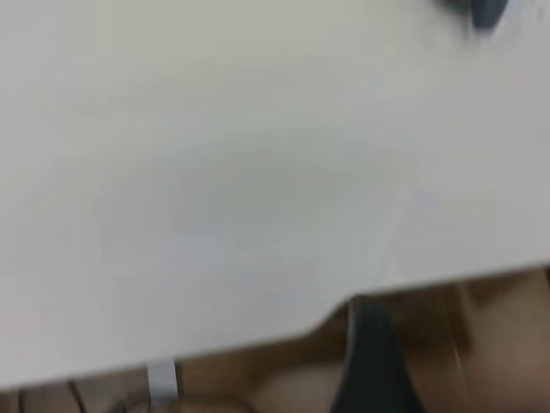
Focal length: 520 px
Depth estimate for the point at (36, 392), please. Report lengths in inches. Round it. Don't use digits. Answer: Seventeen inches
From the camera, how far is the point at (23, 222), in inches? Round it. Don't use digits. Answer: Eighteen inches
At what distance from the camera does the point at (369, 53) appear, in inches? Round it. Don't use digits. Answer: Twenty-one inches
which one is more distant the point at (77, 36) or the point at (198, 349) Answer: The point at (77, 36)
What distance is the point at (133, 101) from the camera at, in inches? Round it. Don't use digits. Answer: Twenty inches
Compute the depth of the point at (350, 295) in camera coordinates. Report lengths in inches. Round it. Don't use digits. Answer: Eighteen inches
